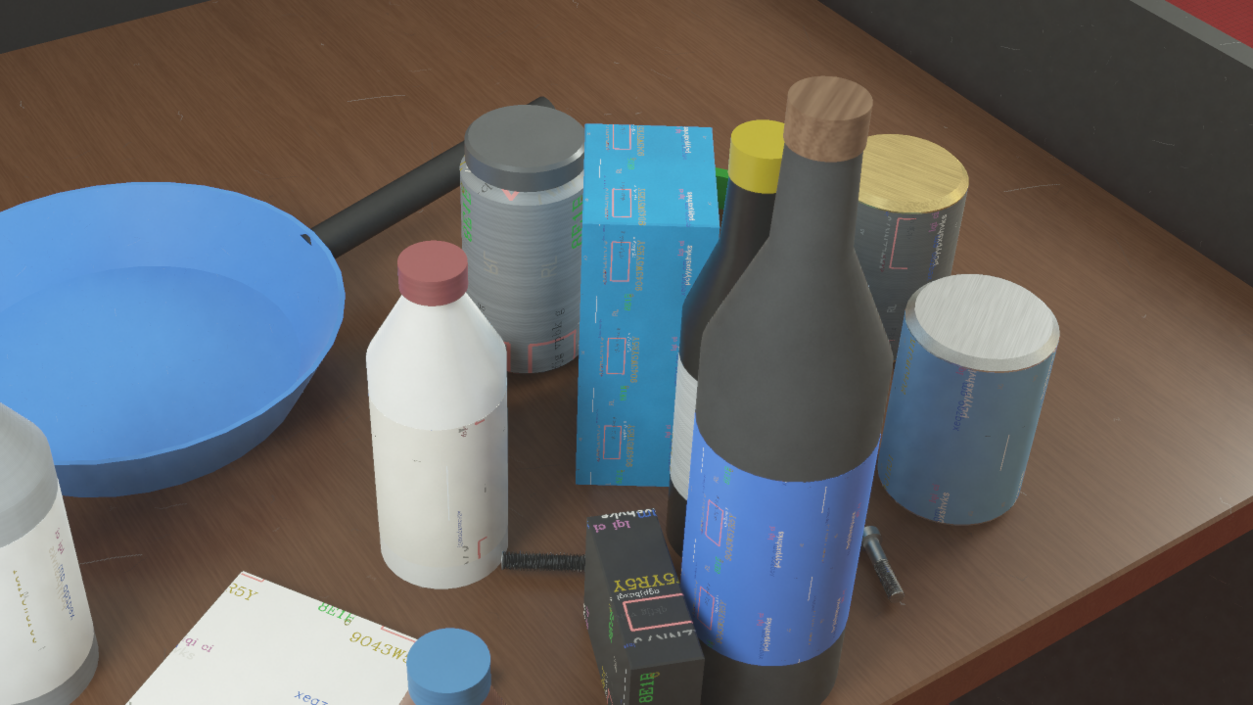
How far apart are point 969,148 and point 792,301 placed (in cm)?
54.6

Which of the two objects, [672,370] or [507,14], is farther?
[507,14]

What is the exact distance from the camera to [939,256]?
91.6 cm

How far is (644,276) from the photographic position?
78.8cm

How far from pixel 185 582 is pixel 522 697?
0.176m

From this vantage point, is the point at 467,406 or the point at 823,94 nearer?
the point at 823,94

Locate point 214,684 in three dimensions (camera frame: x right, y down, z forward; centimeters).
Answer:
(-18.1, 14.6, 74.8)

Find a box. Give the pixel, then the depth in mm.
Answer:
(637, 291), 794 mm

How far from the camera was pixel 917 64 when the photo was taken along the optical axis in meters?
1.285

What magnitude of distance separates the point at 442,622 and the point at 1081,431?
36.4 cm

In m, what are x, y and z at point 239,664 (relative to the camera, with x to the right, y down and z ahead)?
(-0.172, 0.139, 0.757)

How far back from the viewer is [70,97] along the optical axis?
114.3 centimetres

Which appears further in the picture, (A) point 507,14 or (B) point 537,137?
(A) point 507,14

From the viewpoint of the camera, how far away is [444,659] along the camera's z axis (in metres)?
0.609

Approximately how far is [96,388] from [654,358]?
0.312 m

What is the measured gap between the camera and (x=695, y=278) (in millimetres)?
789

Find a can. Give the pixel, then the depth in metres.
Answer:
(966,398), 0.804 metres

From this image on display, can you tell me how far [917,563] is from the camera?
0.841 meters

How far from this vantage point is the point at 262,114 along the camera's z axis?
3.727 ft
